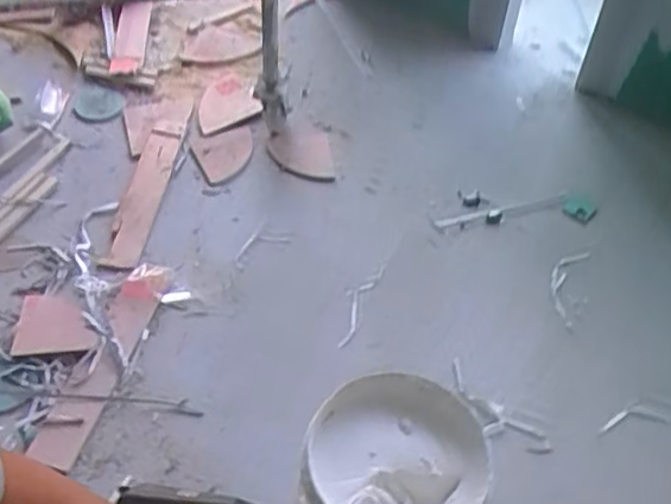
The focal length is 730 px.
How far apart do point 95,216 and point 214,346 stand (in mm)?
503

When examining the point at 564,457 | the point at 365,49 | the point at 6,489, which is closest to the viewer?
the point at 6,489

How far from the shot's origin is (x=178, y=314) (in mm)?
1792

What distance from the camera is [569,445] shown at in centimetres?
160.9

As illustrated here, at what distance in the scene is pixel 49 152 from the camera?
2.093 meters

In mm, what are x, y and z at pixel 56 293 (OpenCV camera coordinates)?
(-669, 98, 1762)

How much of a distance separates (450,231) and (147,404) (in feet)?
3.020

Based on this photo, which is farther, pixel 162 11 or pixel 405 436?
pixel 162 11

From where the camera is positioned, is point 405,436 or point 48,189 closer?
point 405,436

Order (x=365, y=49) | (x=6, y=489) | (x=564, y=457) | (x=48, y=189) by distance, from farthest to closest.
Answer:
(x=365, y=49), (x=48, y=189), (x=564, y=457), (x=6, y=489)

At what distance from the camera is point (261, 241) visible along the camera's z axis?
1.960m

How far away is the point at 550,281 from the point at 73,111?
1.475m

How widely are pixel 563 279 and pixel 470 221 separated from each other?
29.9 cm

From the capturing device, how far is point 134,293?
1788mm

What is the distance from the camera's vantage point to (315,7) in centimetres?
268.1

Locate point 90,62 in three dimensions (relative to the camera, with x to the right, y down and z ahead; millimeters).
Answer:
(-764, -592, 2294)

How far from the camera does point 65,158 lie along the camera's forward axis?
206.0cm

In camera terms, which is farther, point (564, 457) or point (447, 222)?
point (447, 222)

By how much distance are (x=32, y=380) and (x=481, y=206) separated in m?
1.220

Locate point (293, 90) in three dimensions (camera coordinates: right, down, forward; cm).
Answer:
(-14.0, -54.2, 246.5)

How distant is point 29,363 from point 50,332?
0.090 m

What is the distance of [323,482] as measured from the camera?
1.186 metres

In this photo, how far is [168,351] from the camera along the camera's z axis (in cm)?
170.9
